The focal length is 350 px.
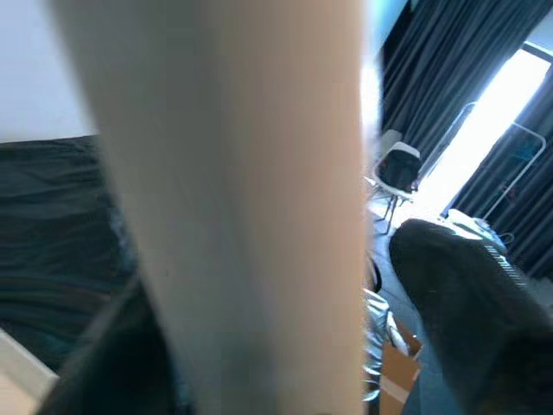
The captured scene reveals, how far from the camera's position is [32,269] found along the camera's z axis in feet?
1.342

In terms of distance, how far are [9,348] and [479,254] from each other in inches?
15.47

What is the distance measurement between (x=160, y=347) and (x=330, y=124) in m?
0.048

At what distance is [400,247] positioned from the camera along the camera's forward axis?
91 mm

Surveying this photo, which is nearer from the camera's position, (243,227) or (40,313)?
(243,227)

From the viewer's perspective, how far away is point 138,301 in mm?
62

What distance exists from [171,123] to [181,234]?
0.058 feet

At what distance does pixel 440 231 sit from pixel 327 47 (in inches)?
2.18

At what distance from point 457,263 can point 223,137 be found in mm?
54

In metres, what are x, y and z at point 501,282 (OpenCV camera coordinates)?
(0.040, 0.014, 0.063)

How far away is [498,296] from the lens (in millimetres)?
61

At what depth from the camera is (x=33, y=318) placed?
1.156 ft

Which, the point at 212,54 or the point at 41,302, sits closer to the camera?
the point at 212,54

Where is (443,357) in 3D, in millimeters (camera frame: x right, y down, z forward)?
(34, 32, 73)

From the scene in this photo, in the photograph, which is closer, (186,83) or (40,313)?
(186,83)

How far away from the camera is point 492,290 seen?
0.204 feet

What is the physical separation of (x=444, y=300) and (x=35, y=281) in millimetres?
456

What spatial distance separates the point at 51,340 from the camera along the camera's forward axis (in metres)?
0.338

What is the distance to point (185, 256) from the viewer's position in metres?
0.057

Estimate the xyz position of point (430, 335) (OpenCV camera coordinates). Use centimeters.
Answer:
(3.4, 2.9, 7.8)

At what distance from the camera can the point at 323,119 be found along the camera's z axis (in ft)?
0.155
